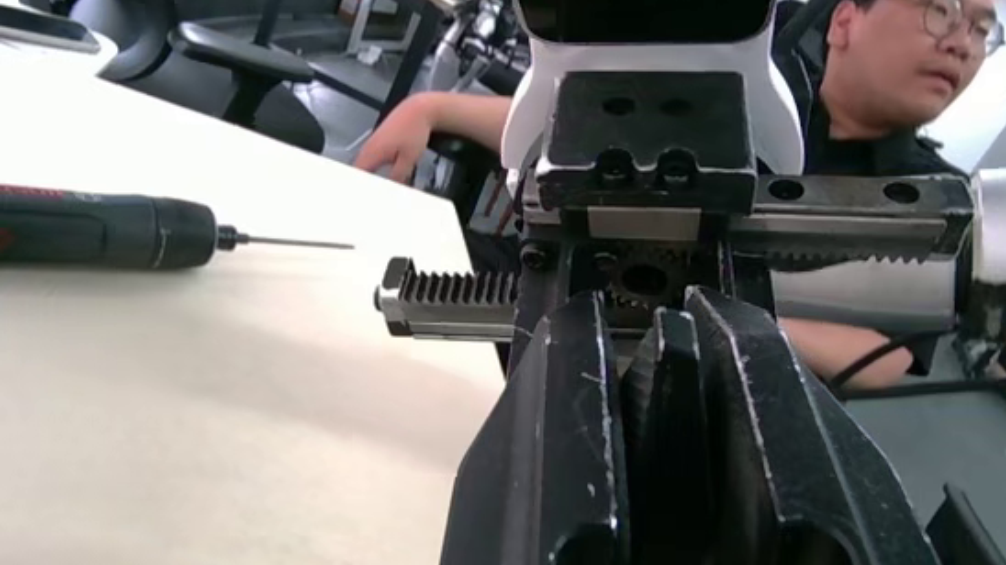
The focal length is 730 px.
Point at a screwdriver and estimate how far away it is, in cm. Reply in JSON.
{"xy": [112, 230], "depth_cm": 36.5}
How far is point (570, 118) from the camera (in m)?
0.12
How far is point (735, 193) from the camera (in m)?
0.12
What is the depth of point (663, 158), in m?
0.12
